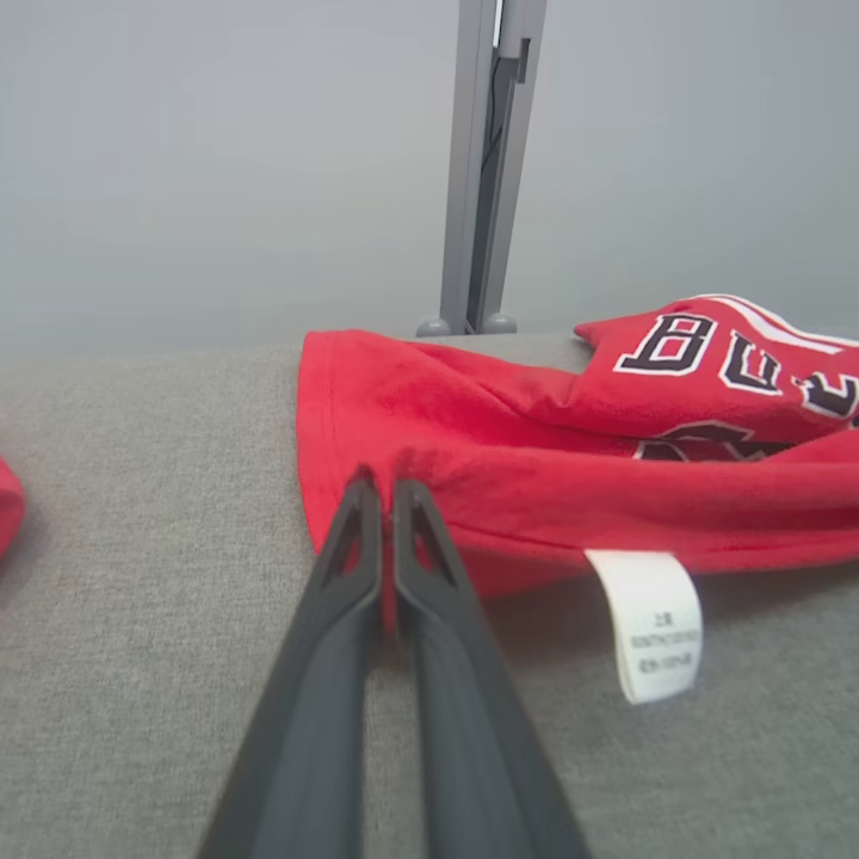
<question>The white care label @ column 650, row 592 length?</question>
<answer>Approx. 3.1 centimeters.</answer>
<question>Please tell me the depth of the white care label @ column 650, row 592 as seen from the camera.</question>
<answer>Approx. 12.1 centimeters.</answer>
